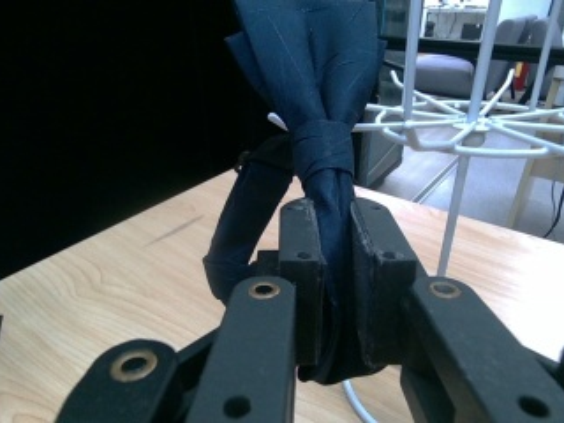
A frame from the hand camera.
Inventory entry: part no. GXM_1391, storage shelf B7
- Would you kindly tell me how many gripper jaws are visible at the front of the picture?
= Two jaws
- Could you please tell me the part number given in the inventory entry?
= GXM_1391
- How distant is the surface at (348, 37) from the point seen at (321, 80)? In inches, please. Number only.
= 0.6
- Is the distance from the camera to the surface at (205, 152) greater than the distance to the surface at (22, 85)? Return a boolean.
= true
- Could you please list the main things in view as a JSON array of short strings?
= ["robot gripper", "dark blue fabric item", "white wire rack", "wooden table", "grey chair"]
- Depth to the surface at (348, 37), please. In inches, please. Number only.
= 4.6
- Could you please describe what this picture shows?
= A black two-jawed gripper is closed around a dark blue fabric item above a light wooden surface, with a white wire stand and part of an office behind it.
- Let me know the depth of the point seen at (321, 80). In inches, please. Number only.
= 4.7
